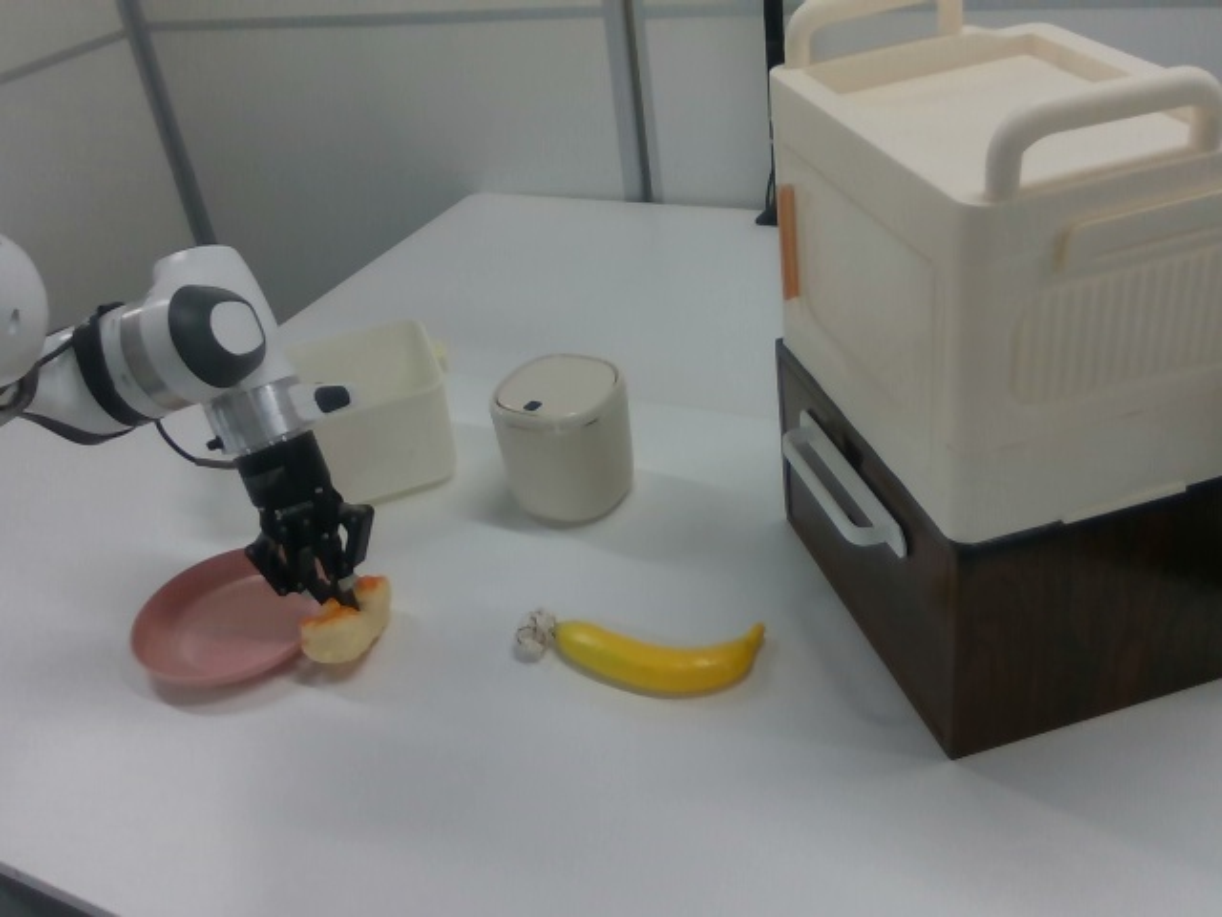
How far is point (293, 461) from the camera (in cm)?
104.1
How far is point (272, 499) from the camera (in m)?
1.040
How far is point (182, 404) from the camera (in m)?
0.957
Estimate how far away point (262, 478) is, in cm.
103.7
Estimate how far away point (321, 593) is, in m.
1.086
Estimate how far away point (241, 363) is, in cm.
96.6
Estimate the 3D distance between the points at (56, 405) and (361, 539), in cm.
28.1
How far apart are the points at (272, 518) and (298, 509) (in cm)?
3.1
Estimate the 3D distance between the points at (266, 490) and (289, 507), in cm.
3.6
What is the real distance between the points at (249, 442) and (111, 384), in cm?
13.1
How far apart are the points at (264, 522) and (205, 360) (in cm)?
20.4
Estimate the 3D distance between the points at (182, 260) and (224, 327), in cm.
9.3
